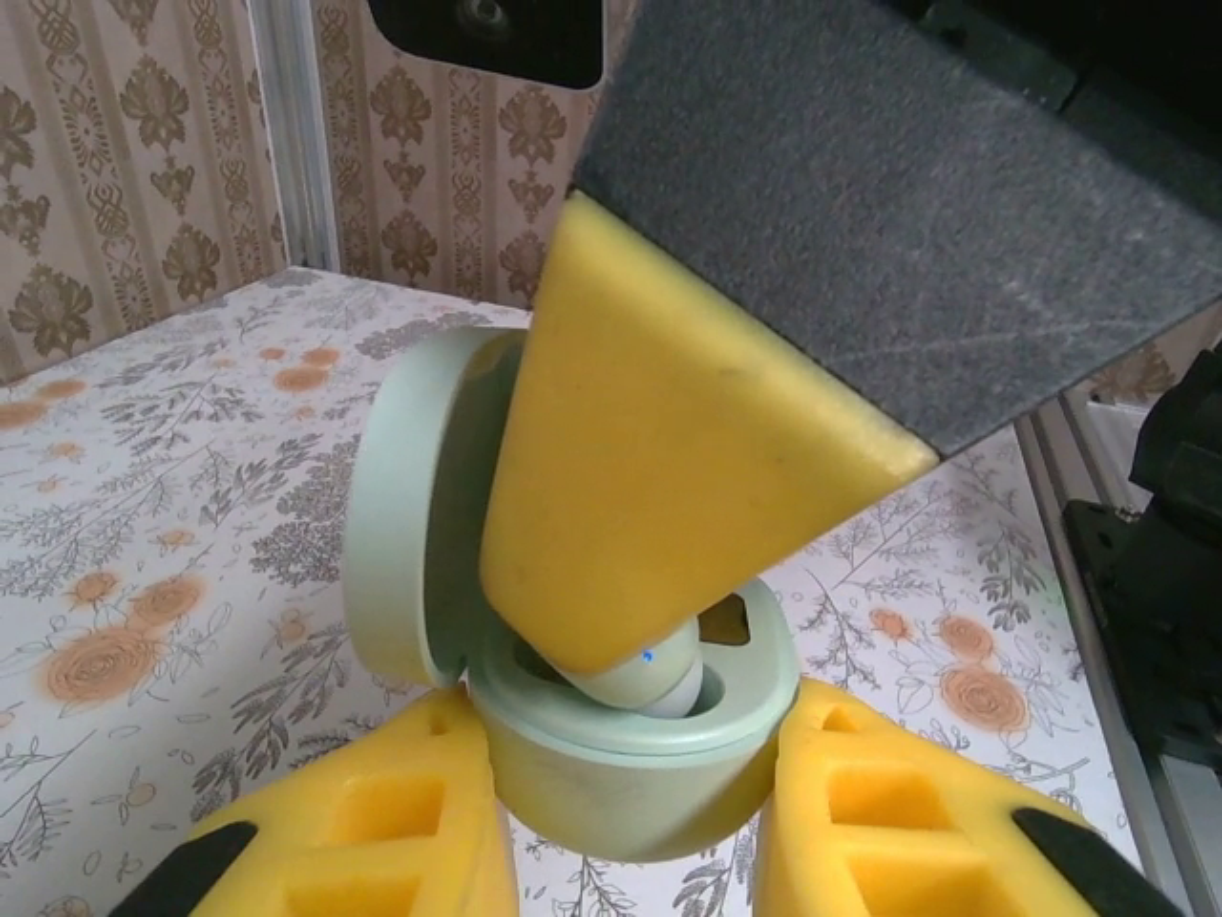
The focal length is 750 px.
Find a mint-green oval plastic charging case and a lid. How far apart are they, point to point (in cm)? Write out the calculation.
Mint-green oval plastic charging case: pixel (617, 784), depth ≈ 7.3 cm
Lid: pixel (430, 444), depth ≈ 6.9 cm
Gap in the image plane ≈ 3.8 cm
Depth gap = 7.3 - 6.9 = 0.4 cm
Distance = √(gap in the image plane² + depth gap²) = √(3.8² + 0.4²) = 3.8 cm
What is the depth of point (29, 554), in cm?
37.8
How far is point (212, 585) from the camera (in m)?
0.37
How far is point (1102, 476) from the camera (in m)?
0.53
